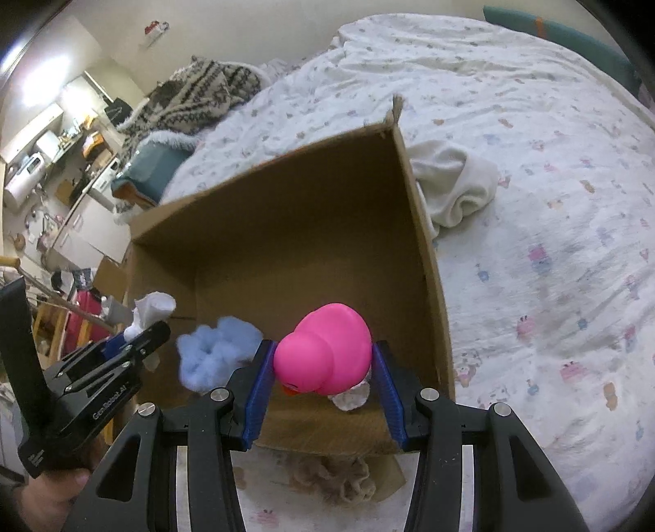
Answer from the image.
Prompt: Please tell me whether the open cardboard box at (287, 213) or the pink rubber duck at (326, 352) is farther from the camera.
Response: open cardboard box

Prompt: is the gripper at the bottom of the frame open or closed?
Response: Looks closed on an object

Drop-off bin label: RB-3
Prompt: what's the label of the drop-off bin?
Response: The drop-off bin is labelled RB-3.

Prompt: Camera distance of the cream towel at (455, 184)? [inches] Number only.
Response: 7.9

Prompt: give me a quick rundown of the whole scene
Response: A gripper is holding a bright pink rounded object over an open cardboard box on a bed with a white patterned sheet. There's a fluffy blue pouf in the box and a second black gripper at the left with a hand near it. A cluttered kitchen area is visible in the upper left.

Prompt: How far off is pixel (287, 111) from whoever took this picture? [inches] Number only.
Response: 24.0

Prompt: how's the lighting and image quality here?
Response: Well lit, mostly sharp, wide-angle distortion

